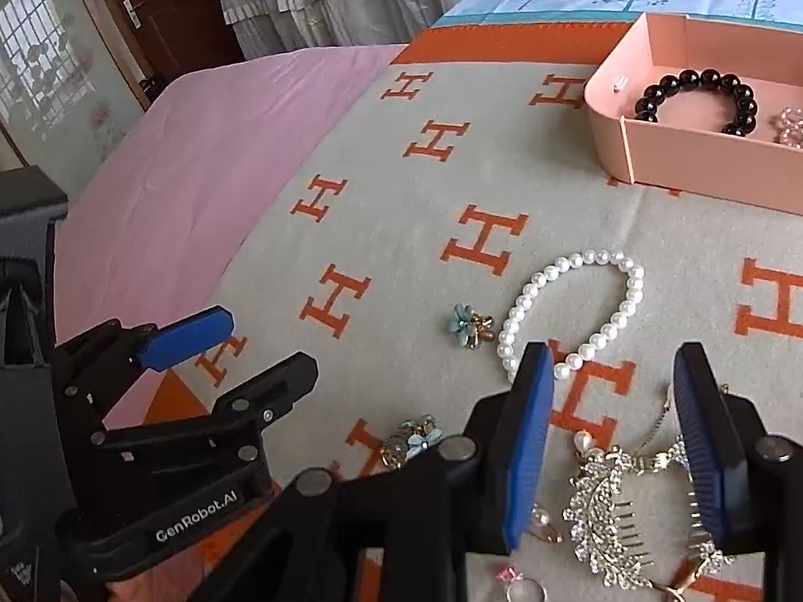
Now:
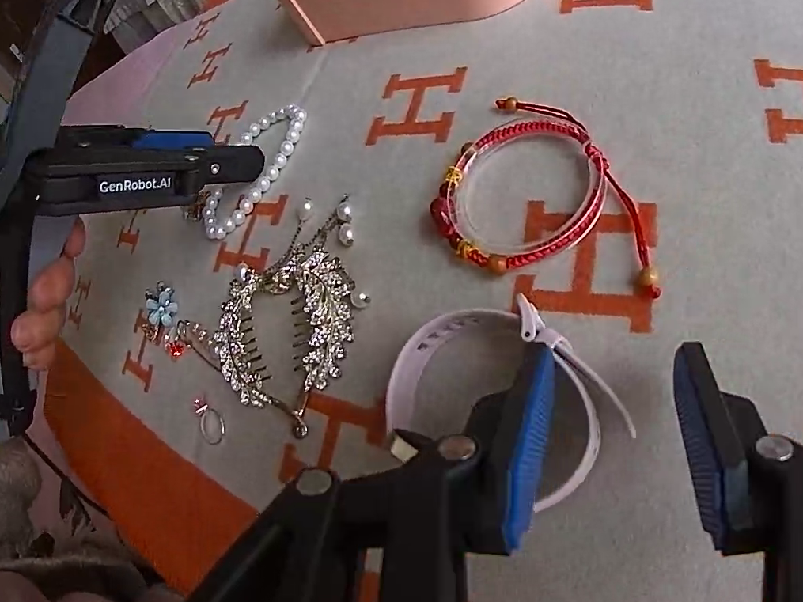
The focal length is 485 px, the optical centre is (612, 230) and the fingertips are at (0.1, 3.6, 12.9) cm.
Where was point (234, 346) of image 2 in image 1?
[599, 528]
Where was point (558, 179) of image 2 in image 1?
out of view
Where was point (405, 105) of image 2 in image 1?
[772, 300]
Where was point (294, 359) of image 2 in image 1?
[686, 547]
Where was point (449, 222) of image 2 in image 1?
out of view
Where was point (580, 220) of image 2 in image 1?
out of view
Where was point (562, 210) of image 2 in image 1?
out of view
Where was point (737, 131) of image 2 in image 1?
out of view
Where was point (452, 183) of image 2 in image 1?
out of view
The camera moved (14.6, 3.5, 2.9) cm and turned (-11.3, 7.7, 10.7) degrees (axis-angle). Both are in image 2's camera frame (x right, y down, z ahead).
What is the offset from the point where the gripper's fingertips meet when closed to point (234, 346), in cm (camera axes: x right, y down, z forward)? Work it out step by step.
In image 1: (599, 528)
Lens distortion: too large to triangulate
Depth by eye: about 15.3 cm
Right of the camera: about -15.8 cm
Down from the camera: about 4.8 cm
Offset = (right, down, depth) - fingertips = (-15.8, 4.8, 15.3) - (0.1, 3.6, 12.9) = (-15.9, 1.2, 2.4) cm
Would closing now pinch that exact spot? no
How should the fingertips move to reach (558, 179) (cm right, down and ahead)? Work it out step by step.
In image 1: out of view, so can't triangulate
Depth by eye: about 17.6 cm
Right of the camera = (x - centre x) * depth / focal length = (558 - 612) * 17.6 / 485 = -2.0 cm
Down from the camera = (y - centre y) * depth / focal length = (179 - 230) * 17.6 / 485 = -1.9 cm
Offset = (right, down, depth) - fingertips = (-2.0, -1.9, 17.6) - (0.1, 3.6, 12.9) = (-2.1, -5.5, 4.7) cm
Would closing now pinch that exact spot? no
